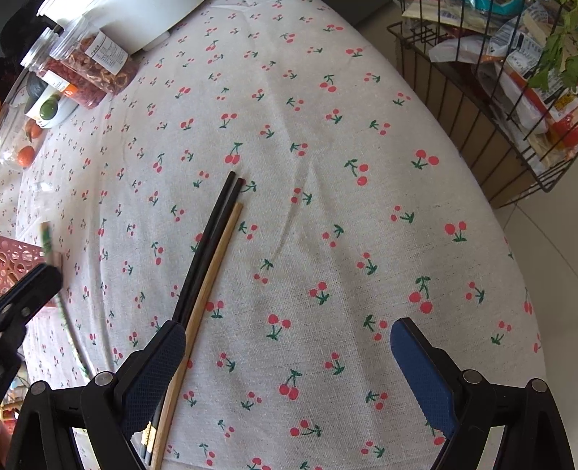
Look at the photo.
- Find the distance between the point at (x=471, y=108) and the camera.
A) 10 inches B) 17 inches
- A) 10 inches
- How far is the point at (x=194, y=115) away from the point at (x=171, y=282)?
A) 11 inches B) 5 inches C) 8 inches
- B) 5 inches
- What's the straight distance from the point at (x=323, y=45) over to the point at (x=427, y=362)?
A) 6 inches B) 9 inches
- B) 9 inches
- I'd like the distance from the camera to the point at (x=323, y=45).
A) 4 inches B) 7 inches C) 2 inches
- B) 7 inches
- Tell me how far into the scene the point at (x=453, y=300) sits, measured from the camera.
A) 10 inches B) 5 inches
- B) 5 inches
